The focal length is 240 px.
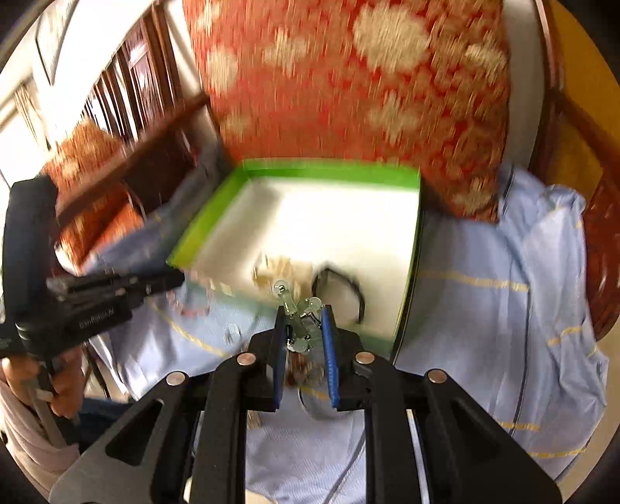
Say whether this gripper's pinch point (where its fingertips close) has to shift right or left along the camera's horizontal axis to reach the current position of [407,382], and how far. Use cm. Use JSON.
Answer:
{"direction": "right", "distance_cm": 3.3}

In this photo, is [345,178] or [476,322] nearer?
[476,322]

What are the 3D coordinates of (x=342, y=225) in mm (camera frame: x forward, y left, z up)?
(335, -51, 38)

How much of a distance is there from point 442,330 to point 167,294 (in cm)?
39.0

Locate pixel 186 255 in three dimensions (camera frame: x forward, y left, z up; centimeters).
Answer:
(30.0, 16.5, -0.5)

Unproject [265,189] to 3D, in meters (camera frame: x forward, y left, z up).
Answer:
(0.402, 0.072, 0.108)

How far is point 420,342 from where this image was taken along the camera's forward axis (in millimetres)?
216

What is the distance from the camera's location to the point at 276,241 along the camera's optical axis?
1.140 ft

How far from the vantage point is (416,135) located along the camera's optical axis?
21.8 centimetres

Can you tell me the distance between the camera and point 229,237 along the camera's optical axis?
37.2 centimetres

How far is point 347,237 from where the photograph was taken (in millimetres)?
320

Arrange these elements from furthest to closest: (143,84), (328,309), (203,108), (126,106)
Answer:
(126,106), (143,84), (203,108), (328,309)

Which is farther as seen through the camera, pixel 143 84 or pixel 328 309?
pixel 143 84

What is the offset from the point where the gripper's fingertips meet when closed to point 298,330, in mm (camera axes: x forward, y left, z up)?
(9, 6, -11)

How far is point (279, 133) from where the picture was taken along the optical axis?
0.30 metres

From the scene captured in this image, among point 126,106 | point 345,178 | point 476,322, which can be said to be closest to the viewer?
point 476,322

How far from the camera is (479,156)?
8.11 inches

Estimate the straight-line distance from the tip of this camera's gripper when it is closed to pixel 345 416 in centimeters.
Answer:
14.5

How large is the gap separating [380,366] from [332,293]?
20.5 cm

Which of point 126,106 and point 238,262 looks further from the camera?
point 126,106

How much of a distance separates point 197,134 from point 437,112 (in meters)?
0.67

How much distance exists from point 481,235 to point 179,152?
513 mm

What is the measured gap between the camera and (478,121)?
0.573ft

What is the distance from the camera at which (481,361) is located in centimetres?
17.8

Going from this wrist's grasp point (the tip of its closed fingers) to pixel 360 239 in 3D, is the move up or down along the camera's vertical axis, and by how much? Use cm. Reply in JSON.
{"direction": "up", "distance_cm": 5.3}

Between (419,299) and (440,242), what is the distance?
9.0 cm

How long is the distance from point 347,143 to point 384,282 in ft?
0.57
